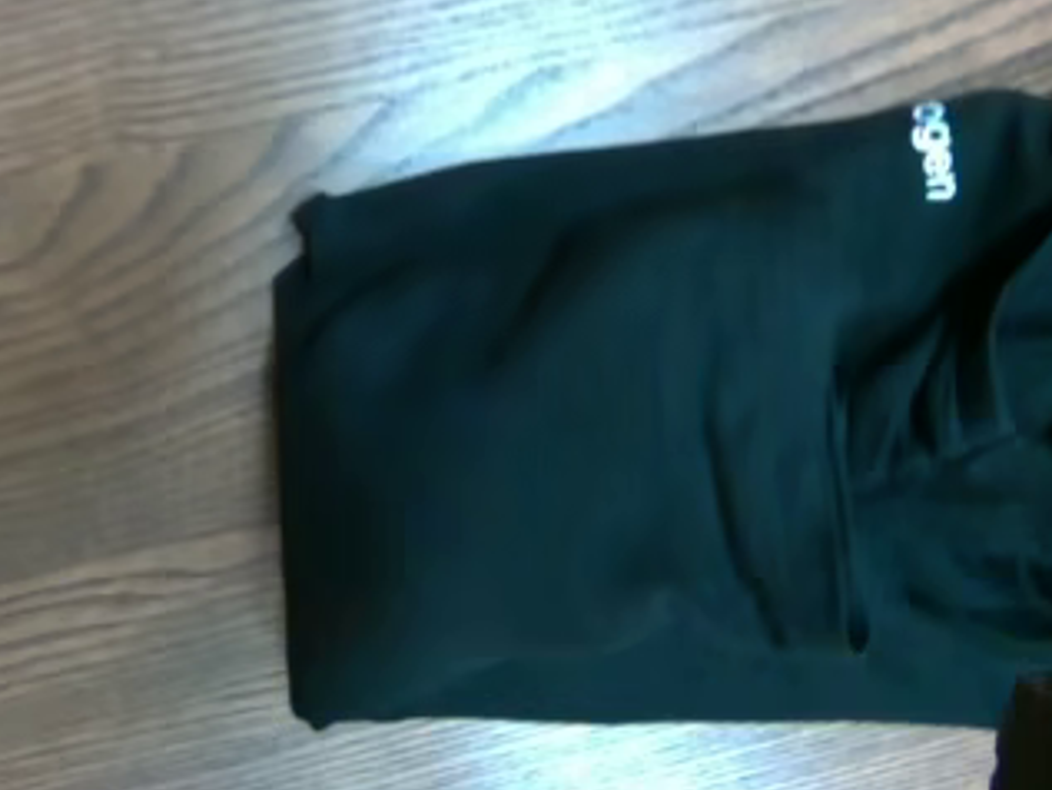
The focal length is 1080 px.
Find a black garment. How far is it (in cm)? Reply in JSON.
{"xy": [774, 439], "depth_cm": 31.4}
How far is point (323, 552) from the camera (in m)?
0.310
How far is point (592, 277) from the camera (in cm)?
30.6
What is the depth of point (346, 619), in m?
0.309
